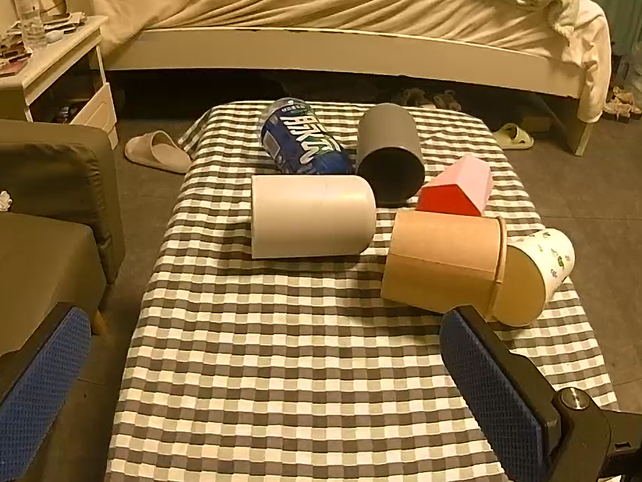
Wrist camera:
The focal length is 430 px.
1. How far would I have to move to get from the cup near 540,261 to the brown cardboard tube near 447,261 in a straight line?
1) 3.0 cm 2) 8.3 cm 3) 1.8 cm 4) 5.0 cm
2
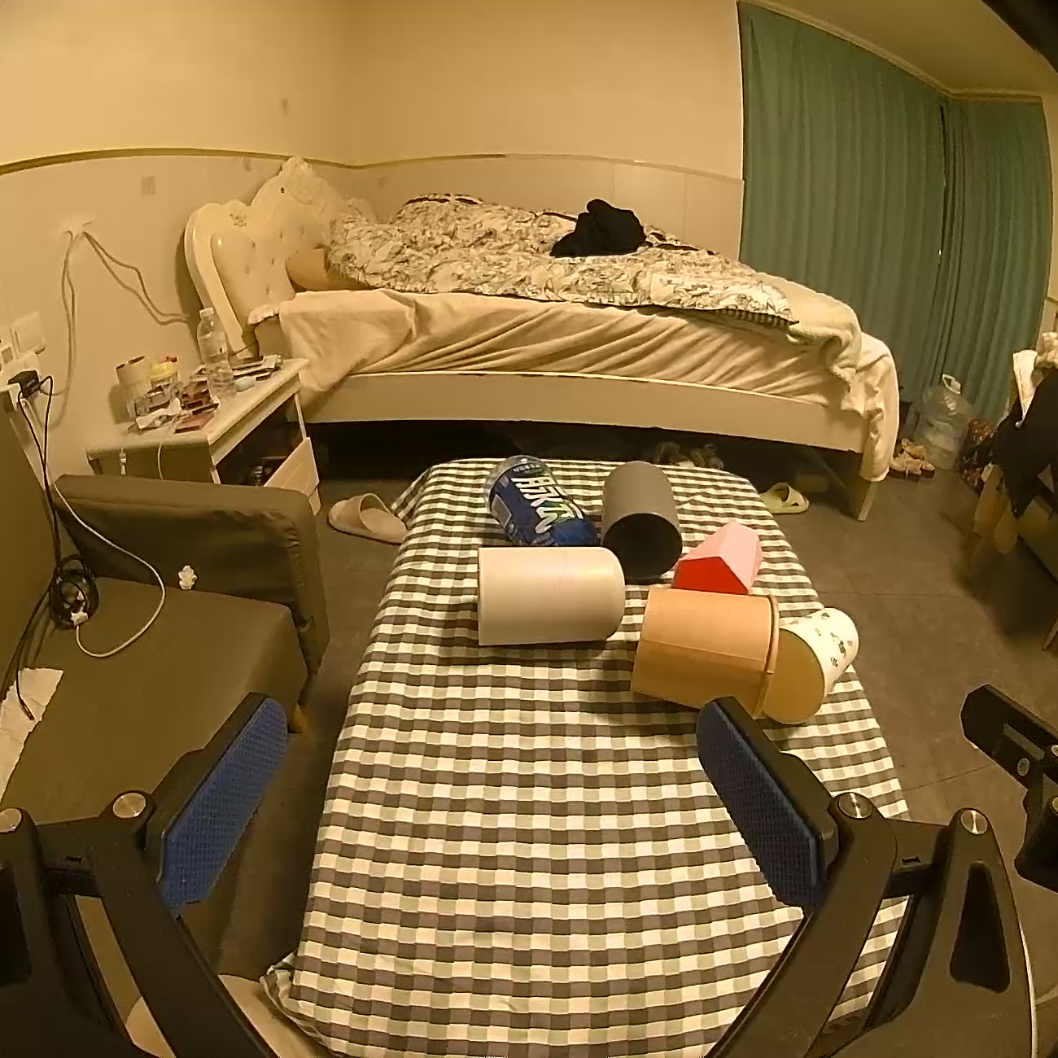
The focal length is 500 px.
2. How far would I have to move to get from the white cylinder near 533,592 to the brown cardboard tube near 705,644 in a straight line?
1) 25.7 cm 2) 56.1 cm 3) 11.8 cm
3
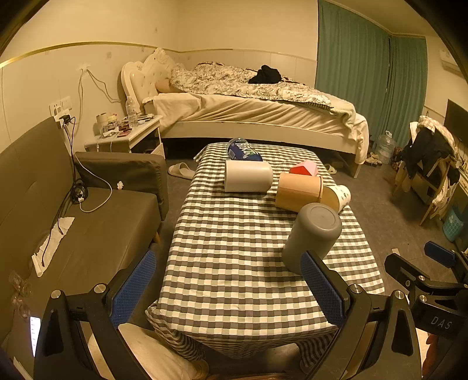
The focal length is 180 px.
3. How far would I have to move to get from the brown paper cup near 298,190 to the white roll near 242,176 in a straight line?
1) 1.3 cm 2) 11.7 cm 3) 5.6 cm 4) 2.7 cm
2
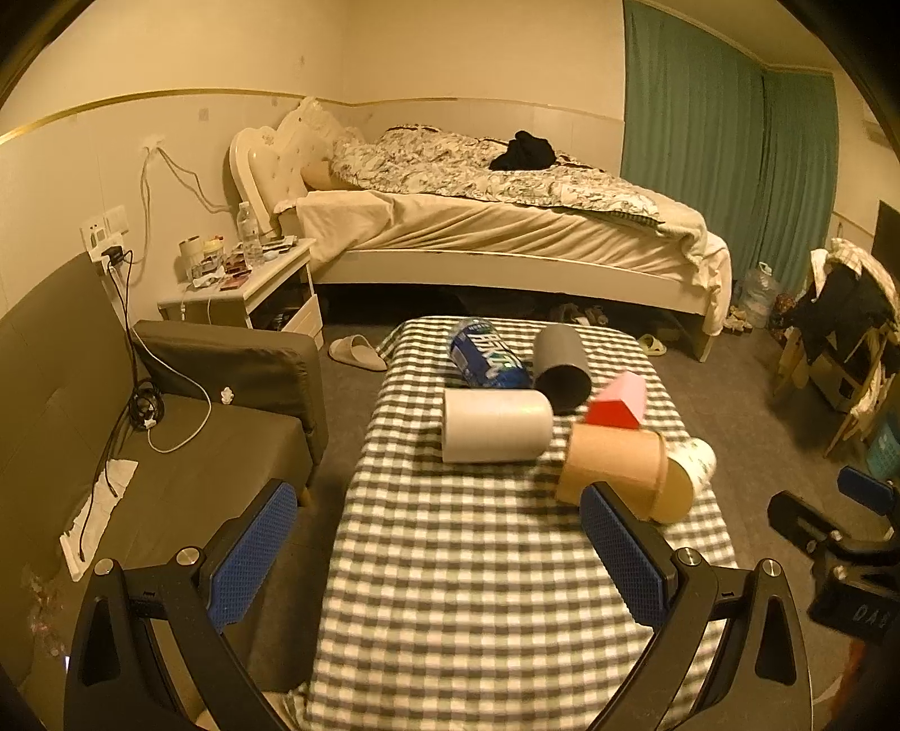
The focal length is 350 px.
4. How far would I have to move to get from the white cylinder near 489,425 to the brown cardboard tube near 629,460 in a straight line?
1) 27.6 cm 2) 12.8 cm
2
